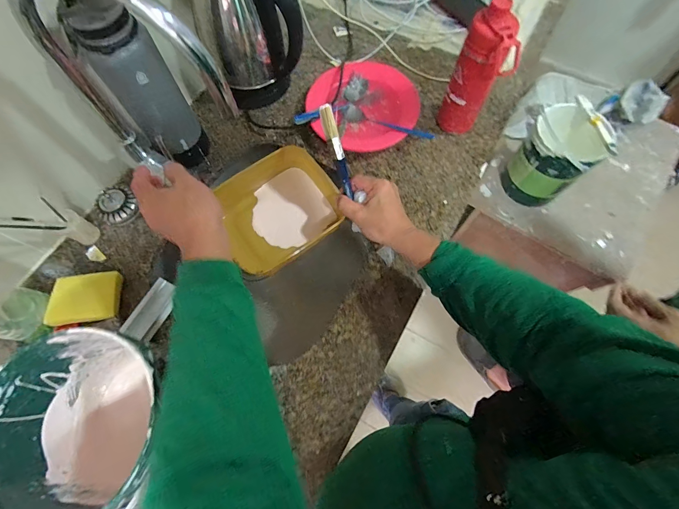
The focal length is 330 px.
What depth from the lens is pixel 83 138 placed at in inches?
22.04

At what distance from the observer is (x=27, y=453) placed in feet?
1.147

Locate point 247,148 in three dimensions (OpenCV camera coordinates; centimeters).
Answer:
(-18.6, -21.3, 67.6)

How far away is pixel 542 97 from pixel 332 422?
1.197 meters

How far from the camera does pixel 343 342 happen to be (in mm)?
536

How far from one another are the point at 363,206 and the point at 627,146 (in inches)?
43.16

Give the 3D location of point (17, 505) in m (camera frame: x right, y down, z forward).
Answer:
(-0.308, 0.241, 0.320)

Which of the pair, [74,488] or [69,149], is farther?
[69,149]

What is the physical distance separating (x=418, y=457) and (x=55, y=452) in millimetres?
408

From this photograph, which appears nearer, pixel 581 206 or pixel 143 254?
pixel 143 254

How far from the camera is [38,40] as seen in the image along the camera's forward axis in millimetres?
369

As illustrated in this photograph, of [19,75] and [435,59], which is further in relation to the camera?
[435,59]

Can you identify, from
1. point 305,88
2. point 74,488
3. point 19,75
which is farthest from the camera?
point 305,88

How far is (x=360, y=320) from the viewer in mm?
546

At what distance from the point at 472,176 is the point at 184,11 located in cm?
61.1

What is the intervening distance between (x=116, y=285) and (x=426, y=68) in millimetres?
767

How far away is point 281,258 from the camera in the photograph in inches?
22.54

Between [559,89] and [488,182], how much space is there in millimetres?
446

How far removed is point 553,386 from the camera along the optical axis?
33.0 cm

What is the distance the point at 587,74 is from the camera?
2.078m

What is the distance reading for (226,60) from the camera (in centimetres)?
63.0

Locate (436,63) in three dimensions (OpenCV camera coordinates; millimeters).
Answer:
(218, -431, 756)

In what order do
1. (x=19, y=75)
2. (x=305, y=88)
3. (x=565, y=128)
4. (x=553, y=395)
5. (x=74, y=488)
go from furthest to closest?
(x=565, y=128)
(x=305, y=88)
(x=19, y=75)
(x=74, y=488)
(x=553, y=395)
